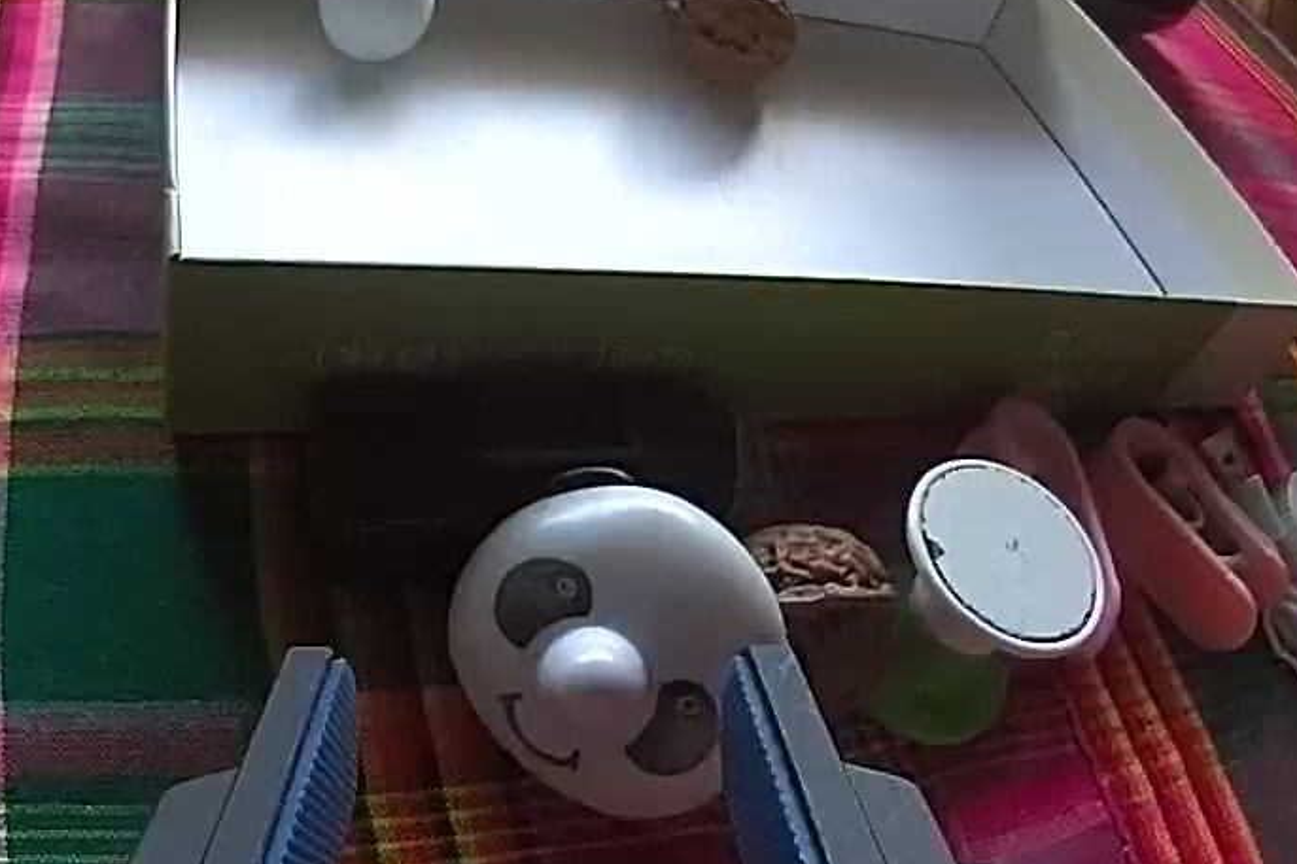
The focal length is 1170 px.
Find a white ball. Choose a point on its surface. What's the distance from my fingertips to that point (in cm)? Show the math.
Where the fingertips would meet: pixel (533, 684), depth ≈ 13.1 cm
White ball: pixel (373, 2), depth ≈ 23.3 cm
Forward = object depth - fingertip depth = 23.3 - 13.1 = 10.2 cm
Right of the fingertips ≈ -3.4 cm
Down from the fingertips ≈ -11.4 cm
Straight-line distance = sqrt(forward^2 + right^2 + down^2) = sqrt(10.2^2 + (-3.4)^2 + (-11.4)^2) = 15.7 cm
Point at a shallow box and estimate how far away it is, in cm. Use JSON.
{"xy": [728, 309], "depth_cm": 17.3}
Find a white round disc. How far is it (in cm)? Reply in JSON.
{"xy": [1012, 554], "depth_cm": 15.5}
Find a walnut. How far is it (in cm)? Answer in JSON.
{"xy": [732, 21], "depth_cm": 25.9}
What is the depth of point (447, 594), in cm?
16.6
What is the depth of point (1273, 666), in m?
0.196
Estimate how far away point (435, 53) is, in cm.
25.3
